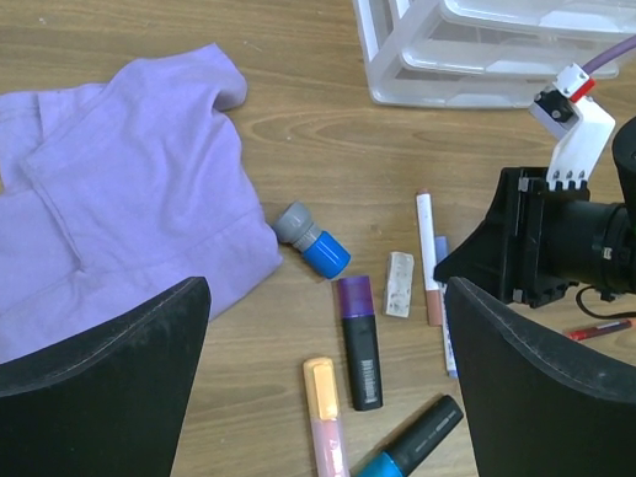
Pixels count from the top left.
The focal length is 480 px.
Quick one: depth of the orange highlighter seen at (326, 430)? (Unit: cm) 36.2 cm
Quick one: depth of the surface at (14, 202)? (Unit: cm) 32.5 cm
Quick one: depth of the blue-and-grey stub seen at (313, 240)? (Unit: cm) 37.6 cm
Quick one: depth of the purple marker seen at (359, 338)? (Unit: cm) 38.2 cm
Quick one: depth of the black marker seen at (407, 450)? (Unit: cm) 37.6 cm
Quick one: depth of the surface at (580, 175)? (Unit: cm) 33.7 cm
